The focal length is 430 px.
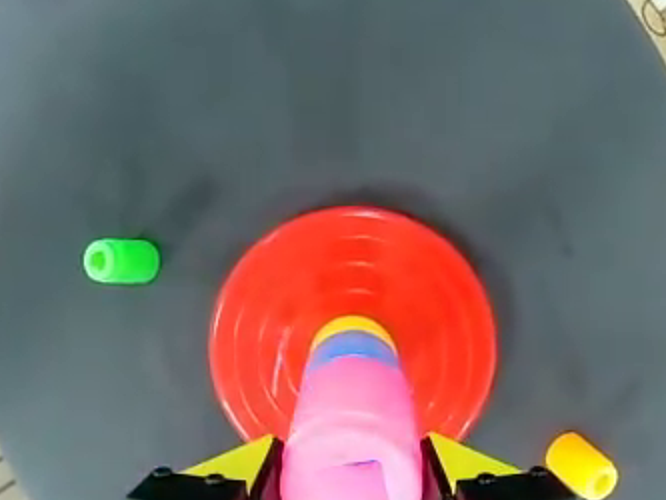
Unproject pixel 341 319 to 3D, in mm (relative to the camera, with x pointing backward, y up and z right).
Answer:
(-229, -38, 4)

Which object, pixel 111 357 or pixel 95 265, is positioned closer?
pixel 95 265

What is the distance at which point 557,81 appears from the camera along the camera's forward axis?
0.26m

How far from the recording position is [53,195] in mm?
270

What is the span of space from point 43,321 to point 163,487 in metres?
0.27

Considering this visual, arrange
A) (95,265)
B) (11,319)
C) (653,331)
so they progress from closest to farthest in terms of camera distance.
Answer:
1. (95,265)
2. (653,331)
3. (11,319)

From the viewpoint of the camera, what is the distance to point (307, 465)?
0.08m

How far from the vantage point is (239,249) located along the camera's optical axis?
0.852 feet

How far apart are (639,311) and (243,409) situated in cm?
27.8

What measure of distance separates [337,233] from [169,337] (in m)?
0.13

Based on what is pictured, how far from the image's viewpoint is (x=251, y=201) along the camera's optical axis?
261 mm

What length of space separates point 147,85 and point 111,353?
191 millimetres

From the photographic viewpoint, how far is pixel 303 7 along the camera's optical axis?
0.27 meters

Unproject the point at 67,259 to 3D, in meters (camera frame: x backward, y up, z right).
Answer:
(-0.266, -0.002, -0.195)

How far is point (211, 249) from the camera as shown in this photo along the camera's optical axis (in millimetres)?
261

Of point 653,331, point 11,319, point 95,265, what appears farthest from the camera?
point 11,319

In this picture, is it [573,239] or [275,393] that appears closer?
[275,393]

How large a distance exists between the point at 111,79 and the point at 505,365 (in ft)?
1.14

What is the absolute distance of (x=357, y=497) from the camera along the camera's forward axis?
0.263ft

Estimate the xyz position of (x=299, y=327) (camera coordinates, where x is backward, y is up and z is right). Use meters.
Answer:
(-0.232, -0.042, -0.019)

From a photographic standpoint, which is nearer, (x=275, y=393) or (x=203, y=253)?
(x=275, y=393)

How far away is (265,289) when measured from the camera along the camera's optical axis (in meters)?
0.23

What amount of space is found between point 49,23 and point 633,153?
0.50 m
